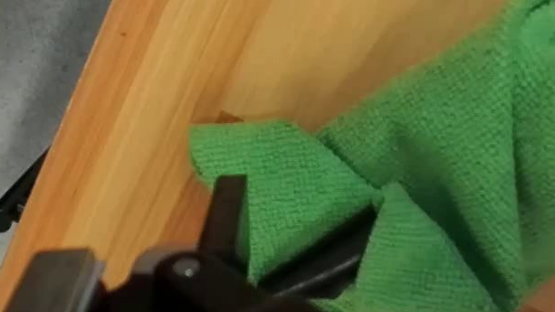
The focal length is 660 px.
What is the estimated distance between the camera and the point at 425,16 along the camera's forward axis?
224mm

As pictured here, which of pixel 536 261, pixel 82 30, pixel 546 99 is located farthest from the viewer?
pixel 82 30

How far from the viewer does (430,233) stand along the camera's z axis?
0.233 meters

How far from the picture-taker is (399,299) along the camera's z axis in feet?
0.761

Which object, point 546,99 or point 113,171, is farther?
point 113,171

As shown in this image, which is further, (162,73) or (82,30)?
(82,30)

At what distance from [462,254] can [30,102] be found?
71.5cm

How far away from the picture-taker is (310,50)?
0.746ft

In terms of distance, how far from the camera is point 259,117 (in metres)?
0.235

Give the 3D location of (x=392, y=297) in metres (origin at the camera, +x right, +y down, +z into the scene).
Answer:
(0.040, 0.049, 0.232)

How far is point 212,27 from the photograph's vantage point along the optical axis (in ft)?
0.736

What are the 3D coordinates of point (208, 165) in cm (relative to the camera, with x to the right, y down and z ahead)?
(-2.4, 0.3, 23.5)

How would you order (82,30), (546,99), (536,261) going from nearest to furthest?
1. (546,99)
2. (536,261)
3. (82,30)

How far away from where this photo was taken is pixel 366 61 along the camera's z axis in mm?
229

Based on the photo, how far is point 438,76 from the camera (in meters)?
0.220

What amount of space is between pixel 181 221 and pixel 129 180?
0.079 ft

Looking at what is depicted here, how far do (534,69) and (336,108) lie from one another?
2.69 inches

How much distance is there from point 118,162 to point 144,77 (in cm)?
3.3

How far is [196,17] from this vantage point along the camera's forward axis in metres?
0.223

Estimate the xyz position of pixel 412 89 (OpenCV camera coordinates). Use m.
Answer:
(0.046, -0.023, 0.224)

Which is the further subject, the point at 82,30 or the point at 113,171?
the point at 82,30

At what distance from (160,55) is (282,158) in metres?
0.055

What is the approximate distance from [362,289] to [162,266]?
129 millimetres
